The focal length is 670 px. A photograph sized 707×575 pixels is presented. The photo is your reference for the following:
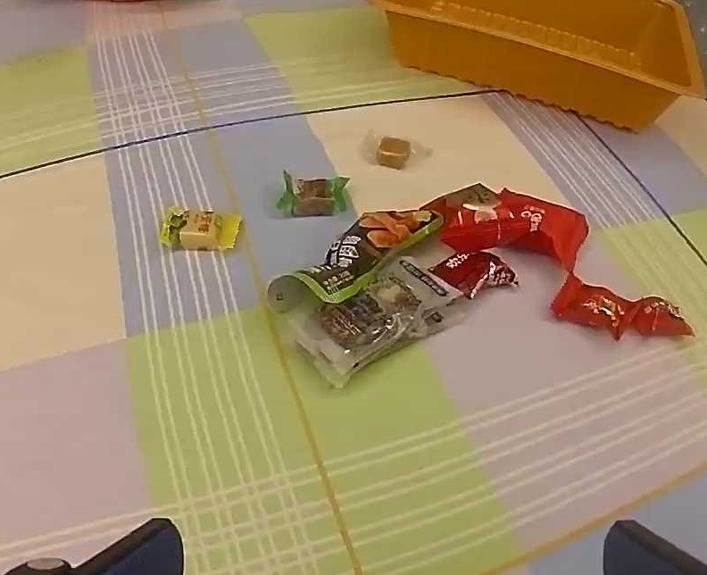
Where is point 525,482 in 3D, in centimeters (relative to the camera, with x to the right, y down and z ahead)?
(8.0, 9.1, 29.6)

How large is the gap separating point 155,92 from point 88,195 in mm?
127

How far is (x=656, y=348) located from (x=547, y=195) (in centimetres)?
13.9

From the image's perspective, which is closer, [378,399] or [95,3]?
[378,399]

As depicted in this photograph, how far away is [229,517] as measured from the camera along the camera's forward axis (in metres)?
0.275

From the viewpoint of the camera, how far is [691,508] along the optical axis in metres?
0.288

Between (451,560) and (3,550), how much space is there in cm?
20.2

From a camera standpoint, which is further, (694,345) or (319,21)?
(319,21)

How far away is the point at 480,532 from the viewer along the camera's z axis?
0.277 m

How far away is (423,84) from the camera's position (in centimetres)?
53.1

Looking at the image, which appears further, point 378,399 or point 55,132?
point 55,132

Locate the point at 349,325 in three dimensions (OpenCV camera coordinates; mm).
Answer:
(-2, 18, 326)

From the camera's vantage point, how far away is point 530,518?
0.929 ft

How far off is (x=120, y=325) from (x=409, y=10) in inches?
12.55

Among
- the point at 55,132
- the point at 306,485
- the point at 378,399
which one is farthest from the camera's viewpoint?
the point at 55,132

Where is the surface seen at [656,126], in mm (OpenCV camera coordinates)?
(261, -147, 532)

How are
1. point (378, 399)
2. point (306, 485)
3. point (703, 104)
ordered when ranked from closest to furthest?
point (306, 485)
point (378, 399)
point (703, 104)

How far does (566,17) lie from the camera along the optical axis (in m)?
0.618

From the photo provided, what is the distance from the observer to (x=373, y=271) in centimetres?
35.0

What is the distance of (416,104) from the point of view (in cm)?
51.1

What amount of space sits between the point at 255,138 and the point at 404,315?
200 millimetres

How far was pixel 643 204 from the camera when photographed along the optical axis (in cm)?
45.1

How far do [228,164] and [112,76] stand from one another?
16.9cm
